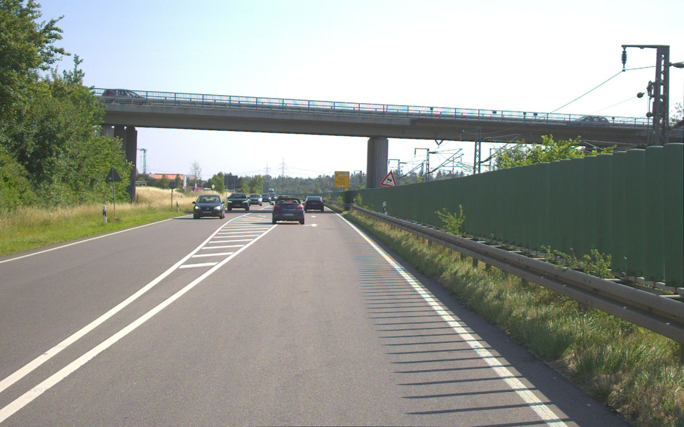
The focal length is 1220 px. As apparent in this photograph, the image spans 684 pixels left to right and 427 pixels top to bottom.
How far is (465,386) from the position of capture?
9.97m

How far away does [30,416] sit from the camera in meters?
8.45

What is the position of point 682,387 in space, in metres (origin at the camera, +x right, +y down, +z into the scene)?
(2.55, 1.32, 9.07)

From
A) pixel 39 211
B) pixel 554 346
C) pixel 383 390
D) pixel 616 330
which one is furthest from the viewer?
pixel 39 211

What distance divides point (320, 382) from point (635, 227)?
147 inches

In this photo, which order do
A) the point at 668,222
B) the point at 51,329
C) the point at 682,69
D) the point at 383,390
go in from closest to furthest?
the point at 383,390, the point at 668,222, the point at 51,329, the point at 682,69

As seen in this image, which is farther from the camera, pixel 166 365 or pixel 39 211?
pixel 39 211

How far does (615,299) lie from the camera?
11.4 m

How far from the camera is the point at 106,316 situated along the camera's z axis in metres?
15.3

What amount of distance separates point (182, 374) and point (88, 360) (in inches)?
51.1

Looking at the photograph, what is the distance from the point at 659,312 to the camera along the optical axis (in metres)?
9.59

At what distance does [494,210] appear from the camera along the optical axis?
2216cm

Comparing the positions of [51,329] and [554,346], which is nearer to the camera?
[554,346]

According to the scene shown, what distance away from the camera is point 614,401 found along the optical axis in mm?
9187

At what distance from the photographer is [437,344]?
1282 centimetres

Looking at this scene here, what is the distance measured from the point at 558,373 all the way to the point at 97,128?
184ft

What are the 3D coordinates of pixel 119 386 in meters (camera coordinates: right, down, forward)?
(-1.76, 1.41, 9.76)

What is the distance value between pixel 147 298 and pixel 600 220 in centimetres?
745

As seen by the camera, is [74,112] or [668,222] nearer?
[668,222]

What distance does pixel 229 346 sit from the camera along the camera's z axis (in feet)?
41.0

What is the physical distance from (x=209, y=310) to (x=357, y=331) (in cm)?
293

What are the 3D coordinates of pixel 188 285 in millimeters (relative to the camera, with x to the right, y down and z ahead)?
(-2543, 1278, 20503)

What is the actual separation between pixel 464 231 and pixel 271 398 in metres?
16.5
